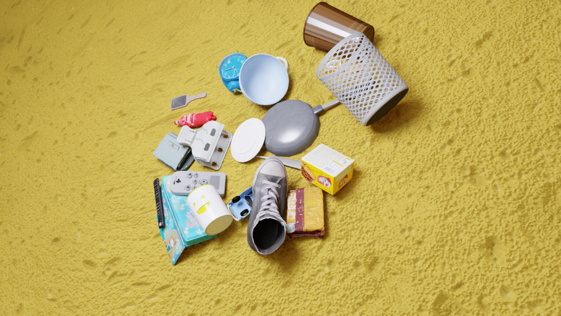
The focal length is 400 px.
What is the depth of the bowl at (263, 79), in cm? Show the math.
Endpoints: (263, 53), (263, 105)
True size ≈ 15.3 cm
Size in pixels = 105 - 53 = 52 px
Distance from the camera = focal length × true size / size in pixels = 400 × 15.3 / 52 = 117.7 cm
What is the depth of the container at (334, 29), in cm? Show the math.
Endpoints: (310, 10), (372, 41)
True size ≈ 20.0 cm
Size in pixels = √((372 - 310)² + (41 - 10)²) = 69 px
Distance from the camera = focal length × true size / size in pixels = 400 × 20.0 / 69 = 115.9 cm
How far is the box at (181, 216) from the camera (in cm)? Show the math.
Endpoints: (159, 179), (201, 242)
True size ≈ 20.9 cm
Size in pixels = √((201 - 159)² + (242 - 179)²) = 76 px
Distance from the camera = focal length × true size / size in pixels = 400 × 20.9 / 76 = 110.0 cm
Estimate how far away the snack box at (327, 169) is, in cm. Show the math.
Endpoints: (304, 155), (349, 181)
True size ≈ 12.8 cm
Size in pixels = √((349 - 304)² + (181 - 155)²) = 52 px
Distance from the camera = focal length × true size / size in pixels = 400 × 12.8 / 52 = 98.5 cm
